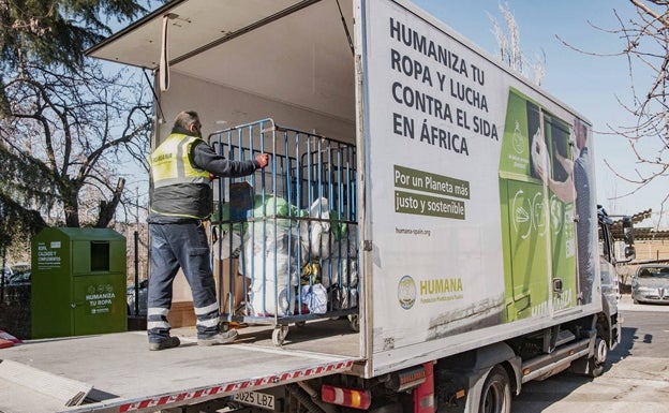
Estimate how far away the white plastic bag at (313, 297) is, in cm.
423.4
